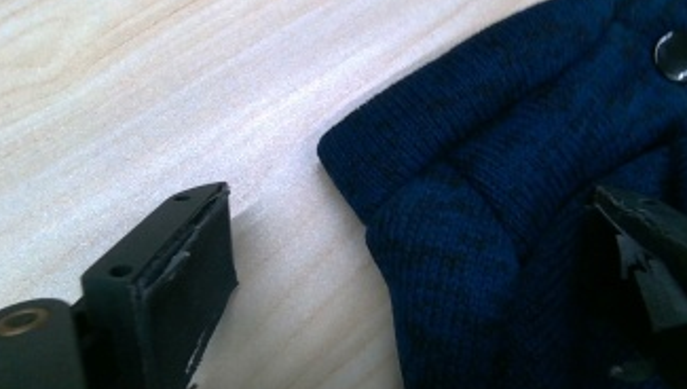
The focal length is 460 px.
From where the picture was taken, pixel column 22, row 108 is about 0.110m away.
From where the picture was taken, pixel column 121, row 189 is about 0.106m away.
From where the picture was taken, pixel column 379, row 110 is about 0.089m away.
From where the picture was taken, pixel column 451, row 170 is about 0.085m away.
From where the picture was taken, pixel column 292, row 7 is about 0.120m away.
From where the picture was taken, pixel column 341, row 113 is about 0.114m away.
